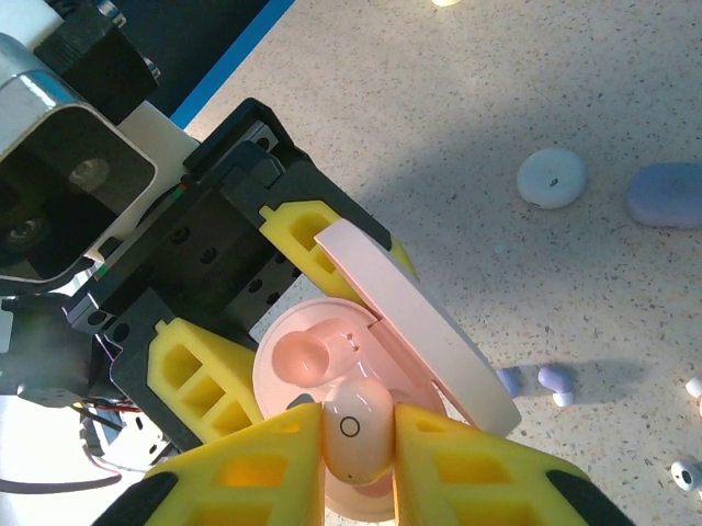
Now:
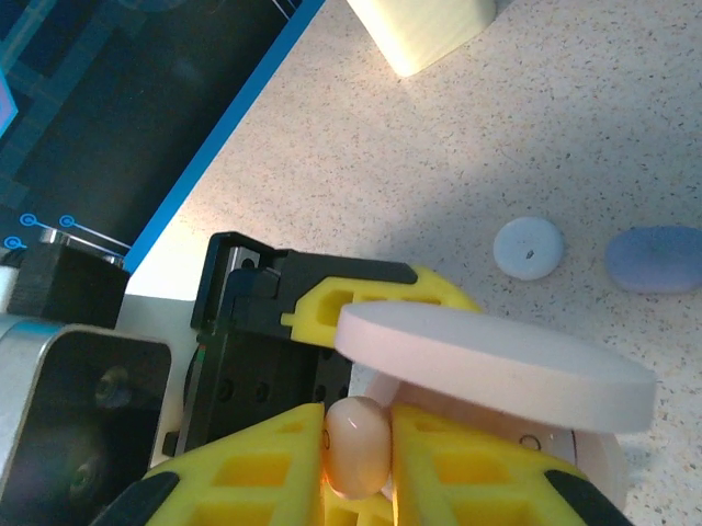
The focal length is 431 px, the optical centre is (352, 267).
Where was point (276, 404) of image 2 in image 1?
moved
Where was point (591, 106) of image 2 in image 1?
[630, 50]
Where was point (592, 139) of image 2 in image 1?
[626, 81]
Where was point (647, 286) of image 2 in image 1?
[664, 217]
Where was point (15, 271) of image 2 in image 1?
moved
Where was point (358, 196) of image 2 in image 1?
[382, 121]
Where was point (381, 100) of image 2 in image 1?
[414, 28]
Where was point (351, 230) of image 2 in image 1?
[373, 153]
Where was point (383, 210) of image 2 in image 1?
[407, 136]
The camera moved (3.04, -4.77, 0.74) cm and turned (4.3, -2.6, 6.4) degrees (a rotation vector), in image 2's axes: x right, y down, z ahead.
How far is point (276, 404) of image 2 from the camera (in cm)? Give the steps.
Match in image 1: it moved, so can't triangulate
Depth ~ 14.5 cm
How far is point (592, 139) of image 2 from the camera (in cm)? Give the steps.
Match in image 1: (626, 81)
Lens distortion: small
With the camera's turn undone = (626, 81) rotated by (-4.3, 2.6, -6.4) degrees = (624, 83)
Parallax in y = 83 - 139 = -56 px
Pixels from centre = 83 - 267 = -184 px
Depth = (focal length * move down - pixels from centre * move ahead) / parallax = (431 * (-4.77) - (-184) * 0.74) / (-56) = (-2055.87 - (-136.16)) / (-56) = -1919.71 / (-56) = 34.3 cm
